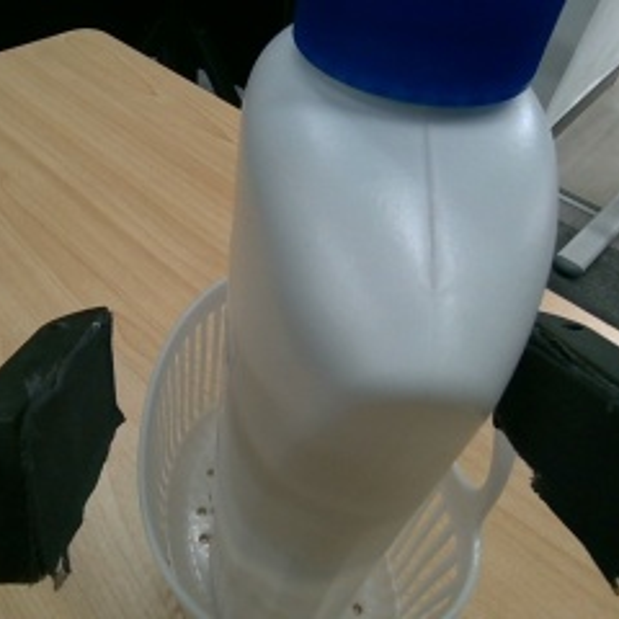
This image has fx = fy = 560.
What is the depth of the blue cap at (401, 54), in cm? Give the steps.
Actual span ~ 3.2 cm
Endpoints: (303, 54), (542, 54)
Span in the image = 542 - 303 = 239 px
Distance = focal length * actual span / span in the image = 560 * 3.2 / 239 = 7.5 cm
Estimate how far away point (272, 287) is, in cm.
8.1
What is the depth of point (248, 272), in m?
0.089
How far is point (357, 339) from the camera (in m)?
0.071
